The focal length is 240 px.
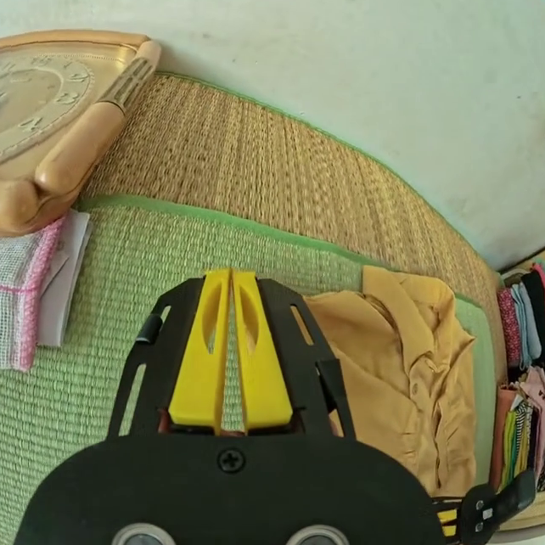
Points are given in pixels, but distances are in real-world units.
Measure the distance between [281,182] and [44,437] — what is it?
0.371 metres

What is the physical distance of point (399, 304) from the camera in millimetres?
278

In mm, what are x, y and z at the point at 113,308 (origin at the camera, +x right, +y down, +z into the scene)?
(-124, 28, 158)

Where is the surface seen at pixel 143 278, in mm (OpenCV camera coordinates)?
(-107, 5, 180)

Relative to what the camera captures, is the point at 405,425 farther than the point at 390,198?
No

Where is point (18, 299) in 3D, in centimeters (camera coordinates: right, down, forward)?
(-17.1, 1.7, 10.1)

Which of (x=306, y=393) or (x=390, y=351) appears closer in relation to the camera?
(x=306, y=393)

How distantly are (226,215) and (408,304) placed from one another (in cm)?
24.6

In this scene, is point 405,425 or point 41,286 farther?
point 405,425

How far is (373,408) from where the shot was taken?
0.785 ft

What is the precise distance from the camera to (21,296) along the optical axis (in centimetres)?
10.2

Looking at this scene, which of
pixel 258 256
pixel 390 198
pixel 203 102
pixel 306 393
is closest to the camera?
pixel 306 393

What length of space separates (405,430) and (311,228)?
0.984ft

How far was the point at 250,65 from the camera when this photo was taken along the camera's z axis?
0.312 metres

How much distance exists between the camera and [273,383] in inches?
2.76

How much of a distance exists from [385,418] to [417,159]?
1.840ft

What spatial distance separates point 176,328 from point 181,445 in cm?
4.5

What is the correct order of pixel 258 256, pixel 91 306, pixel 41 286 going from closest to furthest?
pixel 41 286 < pixel 91 306 < pixel 258 256

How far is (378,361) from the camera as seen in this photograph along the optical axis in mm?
266

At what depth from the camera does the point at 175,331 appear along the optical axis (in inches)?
3.18

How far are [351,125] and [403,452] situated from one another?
1.844ft

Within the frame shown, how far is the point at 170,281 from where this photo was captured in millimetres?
191

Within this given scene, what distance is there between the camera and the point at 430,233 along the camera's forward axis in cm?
53.4
